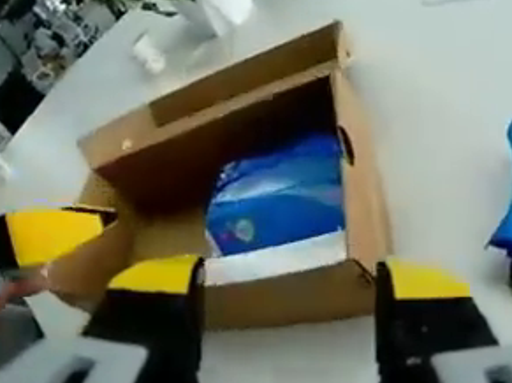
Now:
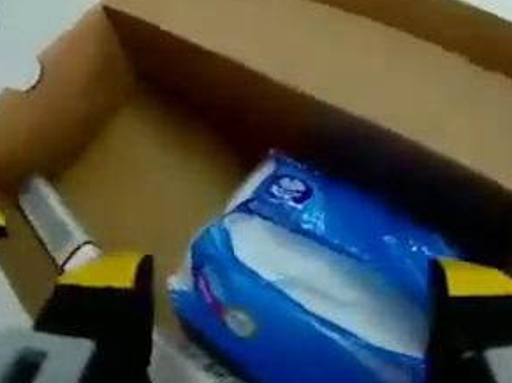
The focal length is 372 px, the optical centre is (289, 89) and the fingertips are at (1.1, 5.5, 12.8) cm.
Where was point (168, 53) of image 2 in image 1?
[143, 167]
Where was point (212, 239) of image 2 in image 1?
[212, 211]
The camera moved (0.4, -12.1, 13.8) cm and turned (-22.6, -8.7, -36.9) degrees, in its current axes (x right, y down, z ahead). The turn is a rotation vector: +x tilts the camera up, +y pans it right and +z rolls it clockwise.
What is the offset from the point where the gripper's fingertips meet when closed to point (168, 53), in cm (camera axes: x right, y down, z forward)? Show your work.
Same point in image 1: (143, 167)
Lens distortion: significant, but it mostly cancels in the depth
Corrected for the turn = (143, 167) rotated by (22.6, 8.7, 36.9) degrees = (227, -58)
Shift in y = -58 - 53 = -111 px
Pixels from centre = -58 - 89 = -147 px
Depth = (focal length · move down - pixels from centre · move ahead) / shift = (372 · (-12.1) - (-147) · 13.8) / (-111) = (-4501.2 - (-2028.6)) / (-111) = -2472.6 / (-111) = 22.3 cm
Right of the camera ≈ -7.6 cm
Down from the camera ≈ -2.2 cm
From the fingertips = (right, down, depth) - fingertips = (-7.6, -2.2, 22.3) - (1.1, 5.5, 12.8) = (-8.7, -7.7, 9.5) cm
Would closing now pinch that exact spot? no
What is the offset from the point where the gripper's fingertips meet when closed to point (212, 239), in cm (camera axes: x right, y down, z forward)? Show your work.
Same point in image 1: (212, 211)
Lens distortion: significant, but it mostly cancels in the depth
Corrected for the turn = (212, 211) rotated by (22.6, 8.7, 36.9) degrees = (258, 19)
Shift in y = 19 - 239 = -220 px
Pixels from centre = 19 - 89 = -70 px
Depth = (focal length · move down - pixels from centre · move ahead) / shift = (372 · (-12.1) - (-70) · 13.8) / (-220) = (-4501.2 - (-966)) / (-220) = -3535.2 / (-220) = 16.1 cm
Right of the camera ≈ -3.6 cm
Down from the camera ≈ 7.0 cm
From the fingertips = (right, down, depth) - fingertips = (-3.6, 7.0, 16.1) - (1.1, 5.5, 12.8) = (-4.7, 1.5, 3.3) cm
Would closing now pinch that exact spot? no
